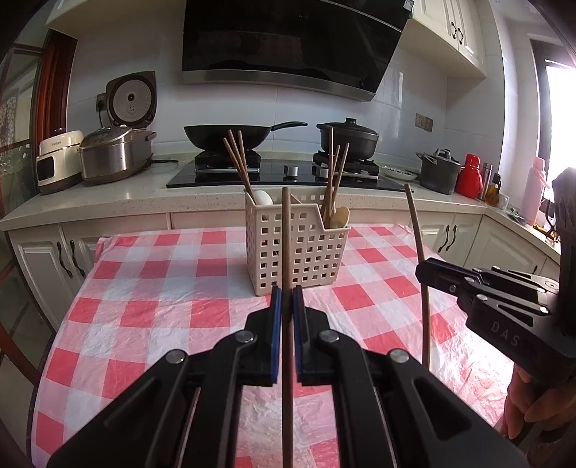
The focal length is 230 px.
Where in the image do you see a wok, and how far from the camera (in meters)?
(210,136), 0.621 meters

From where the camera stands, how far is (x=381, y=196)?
0.601 metres

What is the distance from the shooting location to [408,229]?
64.9 cm

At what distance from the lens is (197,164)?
651 millimetres

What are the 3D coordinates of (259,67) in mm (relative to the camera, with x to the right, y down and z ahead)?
(-120, -702, 756)

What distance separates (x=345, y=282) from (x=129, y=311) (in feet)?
1.201

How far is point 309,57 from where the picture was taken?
74.2cm

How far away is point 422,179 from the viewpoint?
2.967 ft

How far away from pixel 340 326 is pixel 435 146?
1576 millimetres

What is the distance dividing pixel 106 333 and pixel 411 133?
1637 millimetres

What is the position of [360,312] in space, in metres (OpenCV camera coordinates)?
(0.113, 0.121, 0.322)

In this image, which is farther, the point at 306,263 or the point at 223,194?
the point at 223,194

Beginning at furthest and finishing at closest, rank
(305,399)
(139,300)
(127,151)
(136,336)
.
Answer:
(127,151), (139,300), (136,336), (305,399)

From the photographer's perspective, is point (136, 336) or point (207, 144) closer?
point (136, 336)

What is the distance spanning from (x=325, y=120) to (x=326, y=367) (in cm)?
118.1

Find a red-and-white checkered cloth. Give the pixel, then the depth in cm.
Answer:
(161, 290), 32.1 cm

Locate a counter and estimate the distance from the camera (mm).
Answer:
(142, 188), 520 mm

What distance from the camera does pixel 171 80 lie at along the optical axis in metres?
0.762

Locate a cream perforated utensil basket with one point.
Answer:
(296, 250)

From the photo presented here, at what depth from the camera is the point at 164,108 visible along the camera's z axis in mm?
819

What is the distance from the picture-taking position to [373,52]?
72.2 centimetres
